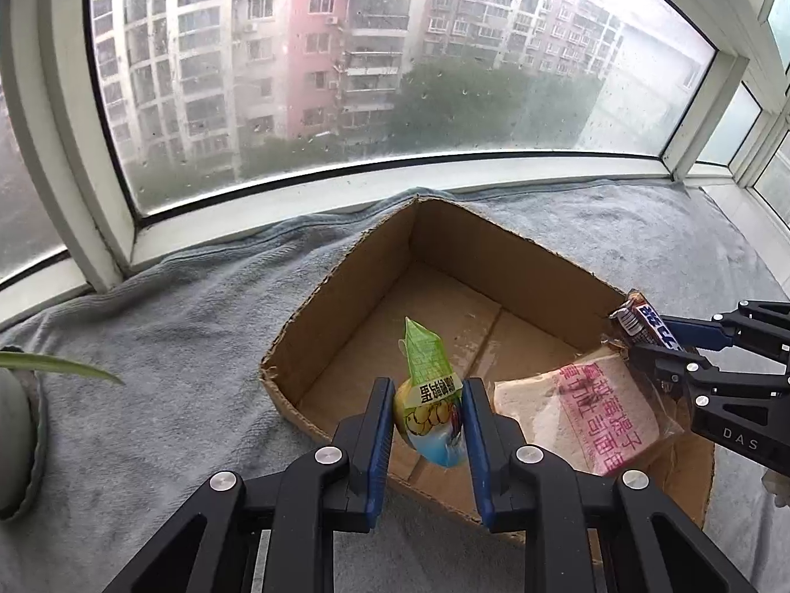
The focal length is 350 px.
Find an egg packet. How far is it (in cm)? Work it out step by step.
Pixel: (427, 401)
Opposite edges: (395, 394), (461, 390)
Span in pixels = √((461 − 395)² + (394 − 390)²) = 66 px
Real span ≈ 2.2 cm
Distance from the camera = focal length × real span / span in pixels = 350 × 2.2 / 66 = 11.7 cm
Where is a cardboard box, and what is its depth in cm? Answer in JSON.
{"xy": [512, 311], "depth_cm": 26.5}
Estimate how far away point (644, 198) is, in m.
0.461
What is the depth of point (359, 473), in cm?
7.3
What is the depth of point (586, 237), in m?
0.353
